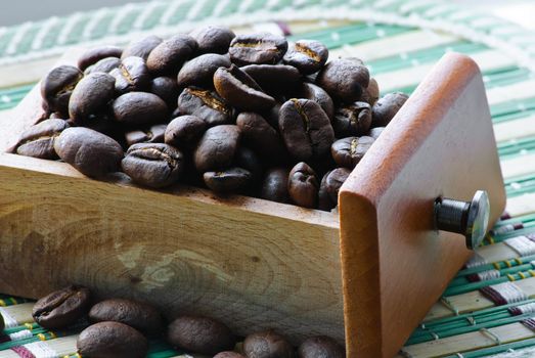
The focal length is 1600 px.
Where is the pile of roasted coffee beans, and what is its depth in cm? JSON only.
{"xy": [214, 116], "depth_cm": 27.0}
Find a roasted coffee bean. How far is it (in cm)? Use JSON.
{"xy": [128, 314], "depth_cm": 27.0}
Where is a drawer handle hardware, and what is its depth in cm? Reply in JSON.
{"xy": [464, 217], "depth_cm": 26.1}
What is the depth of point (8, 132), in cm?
28.5
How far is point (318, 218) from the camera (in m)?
0.26
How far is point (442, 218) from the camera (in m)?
0.26
